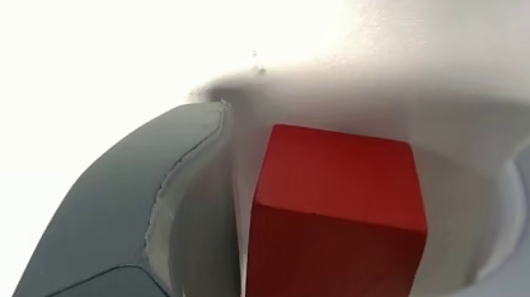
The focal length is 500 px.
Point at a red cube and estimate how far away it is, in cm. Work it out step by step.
Location: (338, 227)
Edge pixels: (252, 212), (426, 227)
Span in pixels = √((426 - 252)² + (227 - 212)²) = 175 px
Actual span ≈ 3.9 cm
Depth = focal length · actual span / span in pixels = 500 · 3.9 / 175 = 11.1 cm
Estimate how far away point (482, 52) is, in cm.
12.4
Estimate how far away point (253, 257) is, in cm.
12.3
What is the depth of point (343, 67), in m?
0.134
